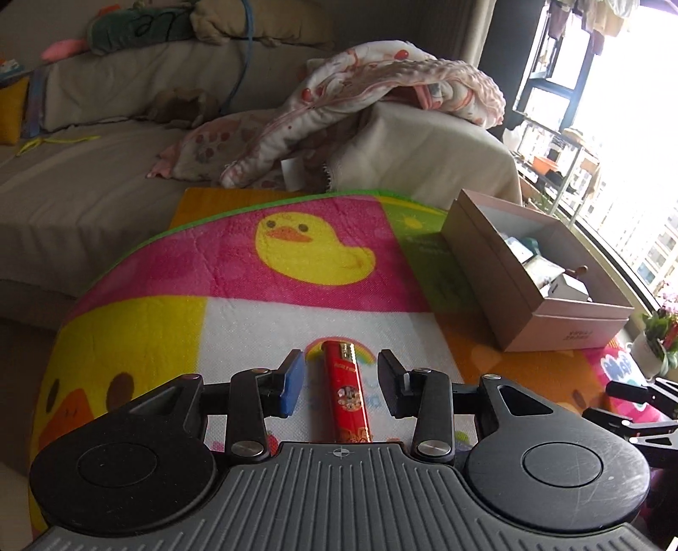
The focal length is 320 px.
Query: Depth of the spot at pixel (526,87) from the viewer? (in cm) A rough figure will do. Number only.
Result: 234
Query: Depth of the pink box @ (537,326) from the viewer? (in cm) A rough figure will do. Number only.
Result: 24
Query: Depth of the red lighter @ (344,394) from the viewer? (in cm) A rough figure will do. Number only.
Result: 19
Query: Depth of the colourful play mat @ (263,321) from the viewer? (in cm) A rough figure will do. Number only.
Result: 23
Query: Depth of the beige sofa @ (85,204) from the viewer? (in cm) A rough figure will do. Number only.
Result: 43
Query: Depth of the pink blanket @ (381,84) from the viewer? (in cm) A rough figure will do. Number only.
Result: 39
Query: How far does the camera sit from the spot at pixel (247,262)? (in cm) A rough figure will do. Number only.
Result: 27
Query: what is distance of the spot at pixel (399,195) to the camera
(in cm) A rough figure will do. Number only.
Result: 47
